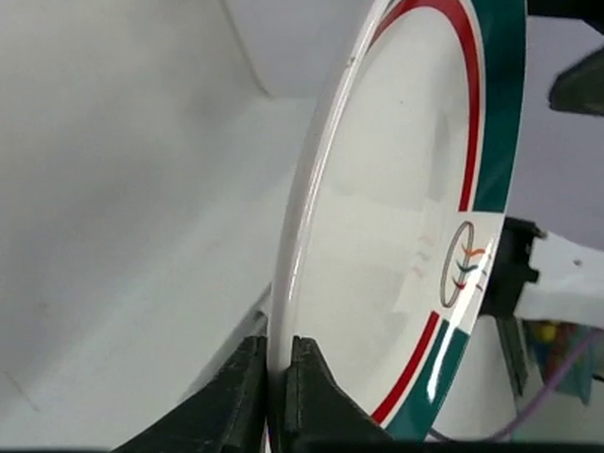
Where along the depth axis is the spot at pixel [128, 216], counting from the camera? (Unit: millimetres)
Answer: 360 millimetres
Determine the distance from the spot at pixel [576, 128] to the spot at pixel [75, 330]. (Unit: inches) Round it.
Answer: 25 inches
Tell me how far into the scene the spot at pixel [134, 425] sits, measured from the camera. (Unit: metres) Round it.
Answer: 0.35 metres
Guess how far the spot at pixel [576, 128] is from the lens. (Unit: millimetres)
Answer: 729 millimetres
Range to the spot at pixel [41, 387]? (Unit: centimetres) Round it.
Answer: 30 centimetres
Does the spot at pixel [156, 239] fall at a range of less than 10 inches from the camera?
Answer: no
